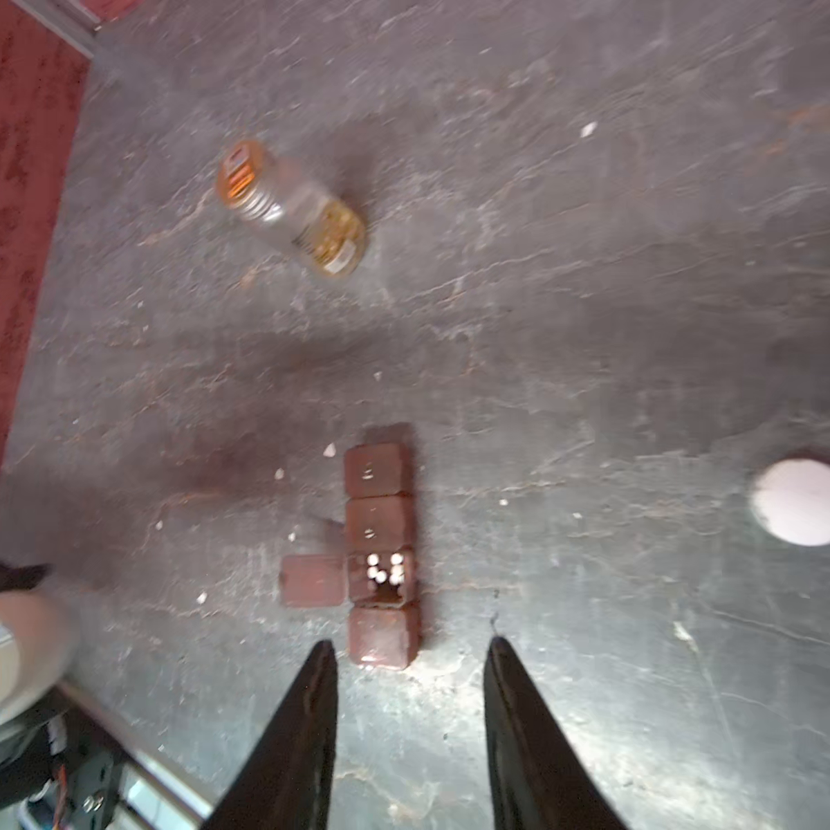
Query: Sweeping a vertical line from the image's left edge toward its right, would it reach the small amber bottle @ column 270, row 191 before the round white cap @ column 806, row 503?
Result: yes
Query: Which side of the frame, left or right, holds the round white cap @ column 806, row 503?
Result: right
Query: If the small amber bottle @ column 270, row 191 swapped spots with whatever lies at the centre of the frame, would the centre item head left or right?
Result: left
